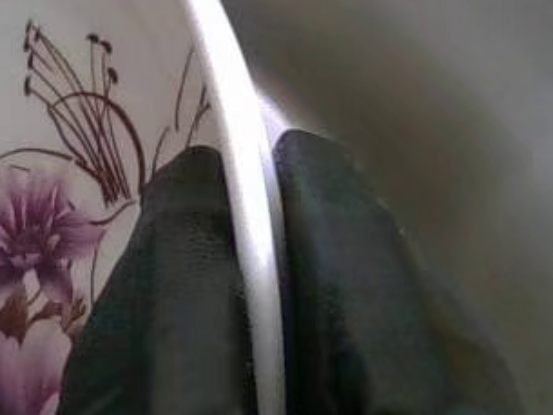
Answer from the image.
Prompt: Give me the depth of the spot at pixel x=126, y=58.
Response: 11.3 centimeters.

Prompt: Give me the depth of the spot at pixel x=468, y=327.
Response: 6.5 centimeters.

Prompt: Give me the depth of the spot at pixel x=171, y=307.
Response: 6.4 centimeters.

